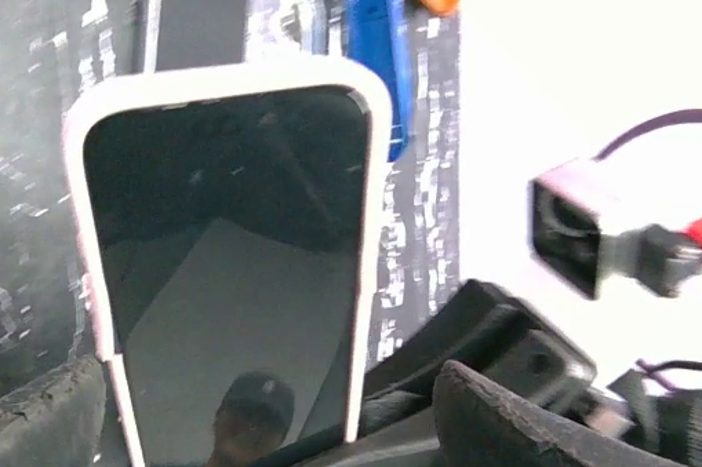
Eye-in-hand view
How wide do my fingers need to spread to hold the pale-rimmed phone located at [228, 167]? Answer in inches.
Roughly 3 inches.
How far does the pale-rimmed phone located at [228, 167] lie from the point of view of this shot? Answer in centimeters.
Maybe 14 centimeters.
